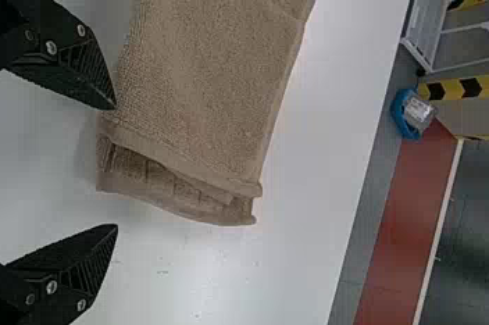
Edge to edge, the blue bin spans 0.3 m.
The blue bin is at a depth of 2.0 m.
